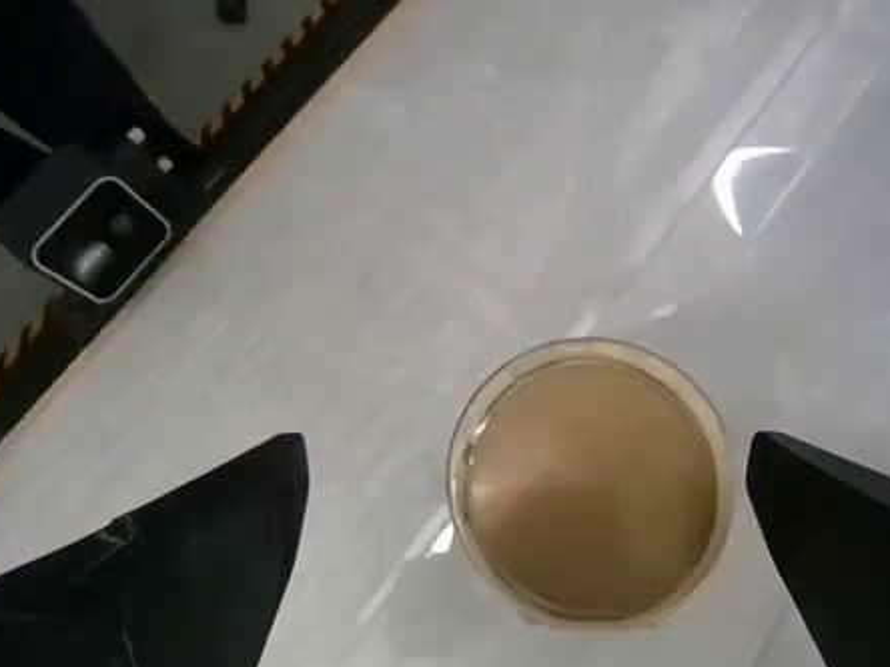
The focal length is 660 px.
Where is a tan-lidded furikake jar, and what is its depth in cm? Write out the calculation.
Pixel: (590, 477)
Edges: (579, 624), (602, 338)
Apparent span = √((602 - 579)² + (624 - 338)²) = 287 px
Physical span ≈ 5.8 cm
Depth = focal length · physical span / apparent span = 660 · 5.8 / 287 = 13.3 cm
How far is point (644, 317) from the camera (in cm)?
26.1
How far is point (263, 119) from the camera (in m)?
0.301
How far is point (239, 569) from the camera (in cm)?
8.0
